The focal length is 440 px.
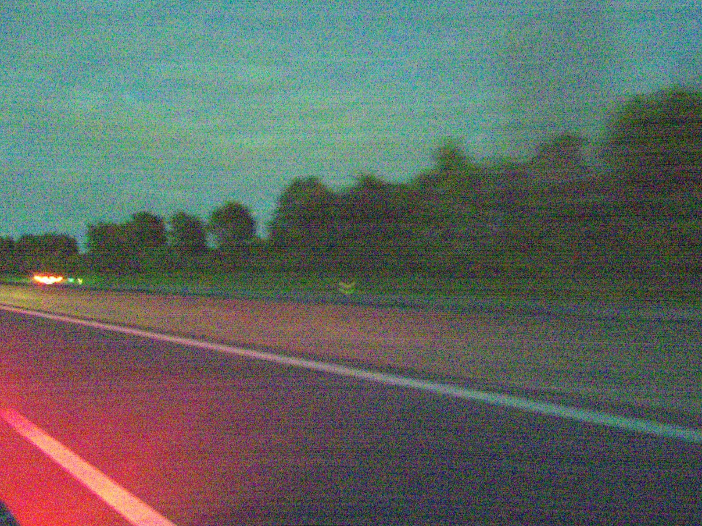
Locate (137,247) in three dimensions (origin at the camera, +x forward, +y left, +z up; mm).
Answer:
(59795, 30152, 2237)

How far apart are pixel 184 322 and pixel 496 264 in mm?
24188

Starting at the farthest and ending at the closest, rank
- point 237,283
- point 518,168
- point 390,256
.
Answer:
1. point 237,283
2. point 390,256
3. point 518,168

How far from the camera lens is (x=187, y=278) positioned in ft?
170

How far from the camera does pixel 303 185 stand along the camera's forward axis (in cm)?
4224

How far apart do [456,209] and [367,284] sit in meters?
8.84

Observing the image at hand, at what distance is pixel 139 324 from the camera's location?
1086 cm

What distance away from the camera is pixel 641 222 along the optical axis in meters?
25.4

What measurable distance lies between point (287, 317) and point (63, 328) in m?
6.89

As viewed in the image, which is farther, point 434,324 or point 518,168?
point 518,168

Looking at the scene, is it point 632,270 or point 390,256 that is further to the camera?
point 390,256

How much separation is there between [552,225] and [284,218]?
22.8 meters

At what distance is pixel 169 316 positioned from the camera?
10228 millimetres

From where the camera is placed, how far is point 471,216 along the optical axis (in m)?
34.8

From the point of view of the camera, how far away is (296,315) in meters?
7.73

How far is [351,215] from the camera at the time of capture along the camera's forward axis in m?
34.9

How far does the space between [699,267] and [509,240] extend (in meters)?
9.61

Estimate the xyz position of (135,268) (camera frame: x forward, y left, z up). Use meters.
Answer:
(60.42, 30.80, -0.69)

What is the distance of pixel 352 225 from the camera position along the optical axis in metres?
36.6

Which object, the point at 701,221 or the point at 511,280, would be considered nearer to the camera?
the point at 701,221

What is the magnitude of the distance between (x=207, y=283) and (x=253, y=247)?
7123mm

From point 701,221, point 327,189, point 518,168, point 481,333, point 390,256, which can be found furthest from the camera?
point 327,189

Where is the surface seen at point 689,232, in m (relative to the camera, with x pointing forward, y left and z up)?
(23.76, -17.19, 1.49)
